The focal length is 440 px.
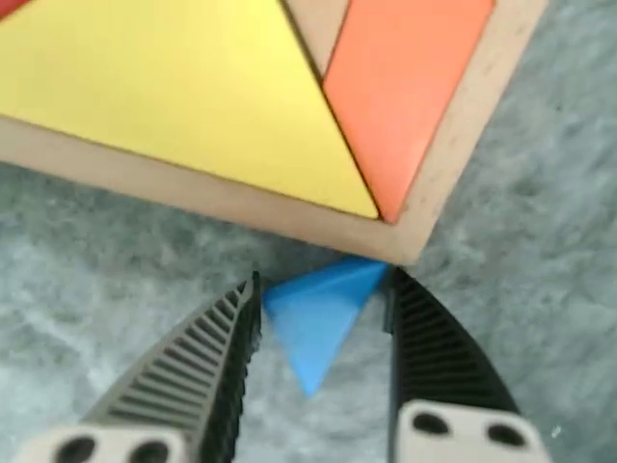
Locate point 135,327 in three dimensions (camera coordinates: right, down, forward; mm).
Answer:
(-46, 28, 123)

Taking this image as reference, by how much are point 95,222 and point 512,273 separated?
10.6 cm

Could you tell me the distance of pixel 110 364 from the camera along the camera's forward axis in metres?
0.130

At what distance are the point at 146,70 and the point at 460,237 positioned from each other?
82mm

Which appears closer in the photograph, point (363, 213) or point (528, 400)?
point (363, 213)

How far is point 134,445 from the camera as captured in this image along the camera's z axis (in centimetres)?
6.8

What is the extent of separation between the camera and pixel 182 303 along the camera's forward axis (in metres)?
0.120

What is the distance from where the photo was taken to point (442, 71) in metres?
0.086

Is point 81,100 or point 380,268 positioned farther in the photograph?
point 380,268

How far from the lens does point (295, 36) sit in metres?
0.083

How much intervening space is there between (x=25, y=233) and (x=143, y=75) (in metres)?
0.053

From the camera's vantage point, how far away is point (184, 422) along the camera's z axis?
3.01 inches

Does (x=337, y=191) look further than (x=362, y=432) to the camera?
No

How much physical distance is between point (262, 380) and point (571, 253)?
9.3cm

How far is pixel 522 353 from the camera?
13.1 cm

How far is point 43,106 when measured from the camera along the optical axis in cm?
8.4

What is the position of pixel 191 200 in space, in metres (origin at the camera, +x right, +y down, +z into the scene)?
(-0.023, -0.006, 0.095)

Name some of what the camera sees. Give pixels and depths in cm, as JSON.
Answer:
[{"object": "blue triangle", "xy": [313, 329], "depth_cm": 11.3}, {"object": "square wooden tray", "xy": [194, 188], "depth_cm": 9.4}, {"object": "large yellow triangle", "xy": [174, 87], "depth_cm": 8.5}]
